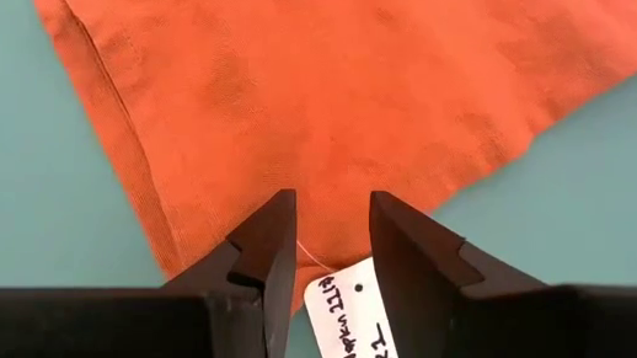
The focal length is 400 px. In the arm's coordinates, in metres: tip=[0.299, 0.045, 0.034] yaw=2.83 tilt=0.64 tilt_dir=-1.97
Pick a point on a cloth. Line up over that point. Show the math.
Cloth: at (337, 57)
Going straight down, the gripper lands at: (322, 217)
Offset right in the image: about 0.008 m
Offset up in the image: about 0.063 m
Image right, in the arm's axes = (cos(yaw), sin(yaw)) = (cos(2.83), sin(2.83)) = (-0.952, 0.307)
Image up, in the arm's axes = (-sin(yaw), cos(yaw)) = (-0.307, -0.952)
Move = offset right * image right + offset up * image up = 0.008 * (-0.952, 0.307) + 0.063 * (-0.307, -0.952) = (-0.027, -0.058) m
Target = tip + move = (0.299, 0.045) + (-0.027, -0.058) = (0.272, -0.013) m
Length of the move = sqrt((-0.027)^2 + (-0.058)^2) = 0.064 m
Lined up before moving (within 0.02 m)? 0.064 >= 0.02, so no
